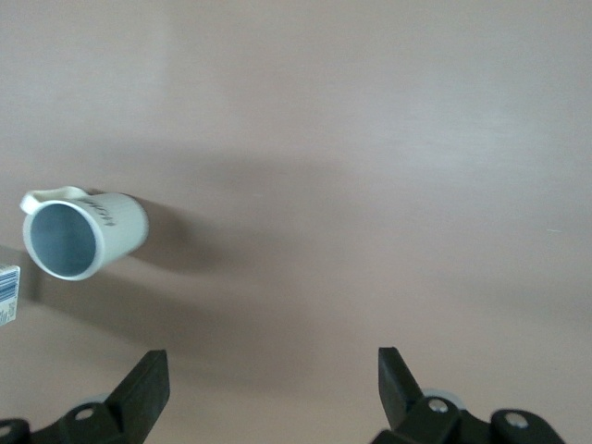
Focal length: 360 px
How far away does the cup seen at (81, 232) sit from the point where this was shot, in cm? Tell me briefly.
Answer:
Depth: 41.1 centimeters.
For this image, determine the depth of the surface at (575, 143). Answer in cm. Tell me briefly.
Answer:
Around 37.3 centimeters.
Need depth of the surface at (151, 83) from the camera. Answer in cm. Answer in a sentence.
Answer:
That's 41.5 centimeters.
